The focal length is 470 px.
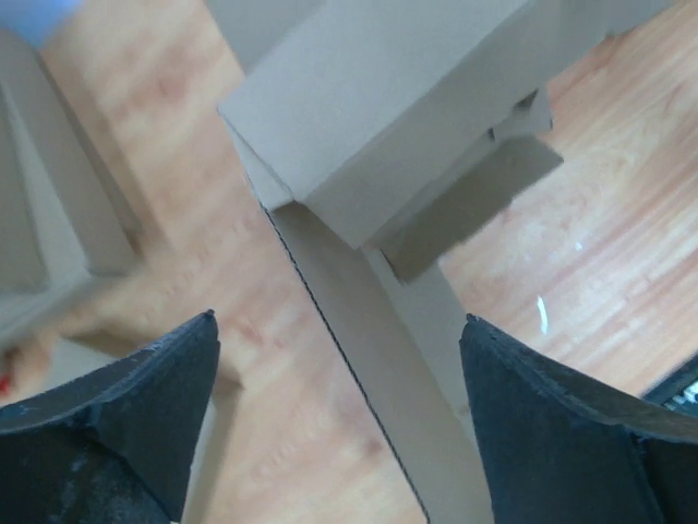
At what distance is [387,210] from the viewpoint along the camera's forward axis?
26.1 centimetres

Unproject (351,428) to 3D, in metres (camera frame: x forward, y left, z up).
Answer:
(0.475, -0.003, -0.168)

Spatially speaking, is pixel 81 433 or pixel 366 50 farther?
pixel 366 50

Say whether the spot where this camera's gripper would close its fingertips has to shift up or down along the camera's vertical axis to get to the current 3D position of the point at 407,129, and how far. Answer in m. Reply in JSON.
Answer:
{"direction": "up", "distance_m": 0.081}

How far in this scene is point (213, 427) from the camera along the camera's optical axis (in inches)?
17.52

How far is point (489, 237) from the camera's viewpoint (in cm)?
45.4

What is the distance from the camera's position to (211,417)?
0.437m

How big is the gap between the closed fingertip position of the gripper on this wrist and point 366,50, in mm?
131

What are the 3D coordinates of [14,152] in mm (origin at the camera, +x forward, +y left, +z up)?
(396, 285, 93)

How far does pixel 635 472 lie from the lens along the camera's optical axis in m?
0.061

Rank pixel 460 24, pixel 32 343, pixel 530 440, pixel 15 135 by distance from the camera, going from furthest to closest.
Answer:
pixel 32 343 > pixel 15 135 > pixel 460 24 > pixel 530 440

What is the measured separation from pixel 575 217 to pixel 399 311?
7.35 inches

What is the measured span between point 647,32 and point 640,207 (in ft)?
0.529

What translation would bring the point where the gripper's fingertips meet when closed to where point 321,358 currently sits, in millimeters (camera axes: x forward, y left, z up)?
(332, 26, -80)

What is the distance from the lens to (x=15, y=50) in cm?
44.0

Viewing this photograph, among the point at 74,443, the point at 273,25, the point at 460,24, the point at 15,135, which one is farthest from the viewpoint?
the point at 273,25

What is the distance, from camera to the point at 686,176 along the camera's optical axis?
425 mm

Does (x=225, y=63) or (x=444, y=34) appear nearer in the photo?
(x=444, y=34)

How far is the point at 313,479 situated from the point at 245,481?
74 mm

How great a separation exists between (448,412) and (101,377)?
39.3 cm

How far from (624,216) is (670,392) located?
165 millimetres

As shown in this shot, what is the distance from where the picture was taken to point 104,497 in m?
0.075

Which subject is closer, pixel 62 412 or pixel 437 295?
pixel 62 412

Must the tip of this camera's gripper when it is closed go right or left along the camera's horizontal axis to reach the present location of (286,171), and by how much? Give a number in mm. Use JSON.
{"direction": "left", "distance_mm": 26}

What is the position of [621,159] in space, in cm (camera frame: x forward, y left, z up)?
(43.5, -25.1, 9.4)

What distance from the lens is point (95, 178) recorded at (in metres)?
0.455
